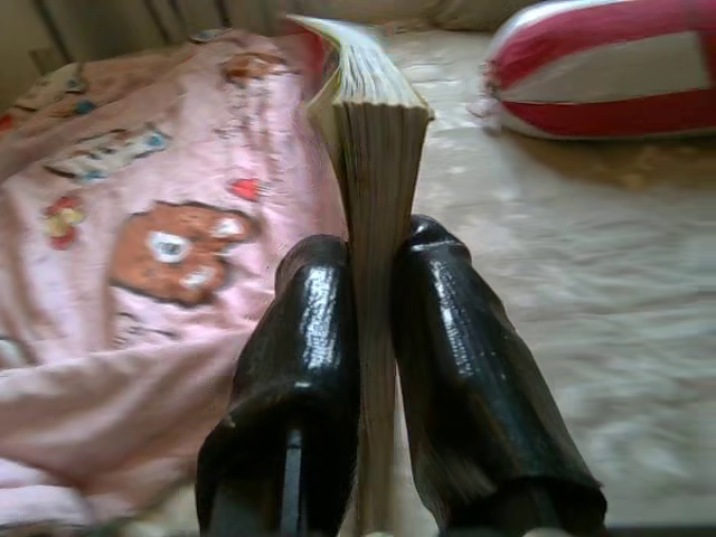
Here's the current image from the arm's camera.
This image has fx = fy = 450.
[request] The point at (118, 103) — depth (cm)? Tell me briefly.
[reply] Estimated at 92.9 cm.
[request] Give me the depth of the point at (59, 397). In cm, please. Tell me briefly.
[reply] Approximately 38.1 cm.
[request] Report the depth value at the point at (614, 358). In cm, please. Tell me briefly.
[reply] 45.2 cm.
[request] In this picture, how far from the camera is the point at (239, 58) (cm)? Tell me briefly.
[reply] 99.1 cm.
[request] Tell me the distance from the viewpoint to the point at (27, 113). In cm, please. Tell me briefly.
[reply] 95.1 cm.
